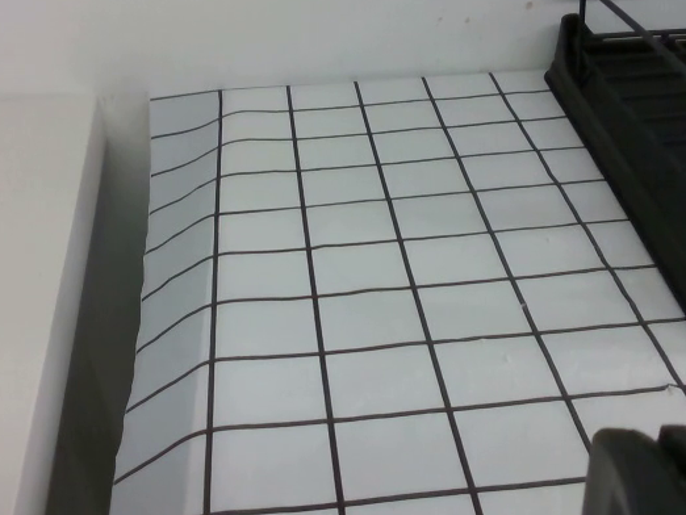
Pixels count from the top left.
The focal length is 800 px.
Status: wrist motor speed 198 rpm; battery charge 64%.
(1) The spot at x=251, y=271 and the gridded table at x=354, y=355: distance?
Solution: 8.2 cm
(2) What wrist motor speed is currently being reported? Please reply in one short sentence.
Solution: The reported wrist motor speed is 198 rpm.
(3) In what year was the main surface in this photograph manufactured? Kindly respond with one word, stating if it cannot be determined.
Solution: Indeterminable
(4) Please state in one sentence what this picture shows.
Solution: The picture shows a white surface marked with a grid of black lines, with a pale wall behind it, a black slatted object at the upper right and part of a dark gripper at the lower right.
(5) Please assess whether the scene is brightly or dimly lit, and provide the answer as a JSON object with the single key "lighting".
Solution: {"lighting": "bright"}
